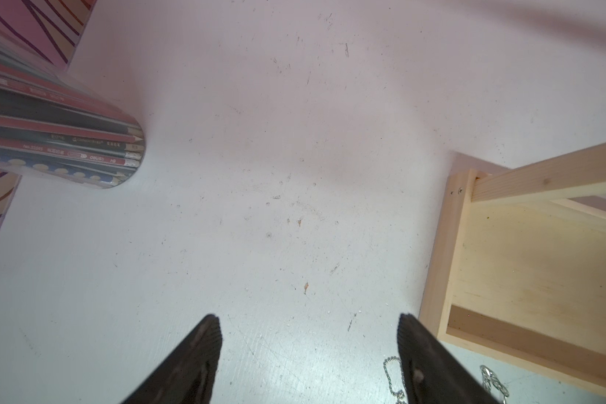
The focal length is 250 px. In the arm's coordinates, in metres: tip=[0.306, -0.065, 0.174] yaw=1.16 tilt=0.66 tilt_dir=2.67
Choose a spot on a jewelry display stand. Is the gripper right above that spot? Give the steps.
Jewelry display stand: pixel (525, 271)
Spot straight below the gripper: (299, 273)
Gap right in the image ≈ 0.236 m
Gap up in the image ≈ 0.000 m
Image right, in the arm's axes = (cos(yaw), sin(yaw)) = (cos(1.16), sin(1.16)) = (0.399, 0.917)
Image up, in the arm's axes = (-sin(yaw), cos(yaw)) = (-0.917, 0.399)
Move = gap right × image right + gap up × image up = 0.236 × (0.399, 0.917) + 0.000 × (-0.917, 0.399) = (0.094, 0.216) m
Target = tip + move = (0.306, -0.065) + (0.094, 0.216) = (0.400, 0.151) m
Length of the move = √(0.094² + 0.216²) = 0.236 m
Lined up (within 0.02 m)? 0.236 ≥ 0.02, so no
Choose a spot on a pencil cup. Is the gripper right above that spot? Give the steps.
Pencil cup: pixel (50, 134)
Spot straight below the gripper: (299, 273)
Gap right in the image ≈ -0.185 m
Gap up in the image ≈ 0.104 m
Image right, in the arm's axes = (cos(yaw), sin(yaw)) = (cos(1.16), sin(1.16)) = (0.399, 0.917)
Image up, in the arm's axes = (-sin(yaw), cos(yaw)) = (-0.917, 0.399)
Move = gap right × image right + gap up × image up = -0.185 × (0.399, 0.917) + 0.104 × (-0.917, 0.399) = (-0.169, -0.128) m
Target = tip + move = (0.306, -0.065) + (-0.169, -0.128) = (0.137, -0.193) m
Length of the move = √((-0.169)² + (-0.128)²) = 0.212 m
Lined up (within 0.02 m)? 0.212 ≥ 0.02, so no
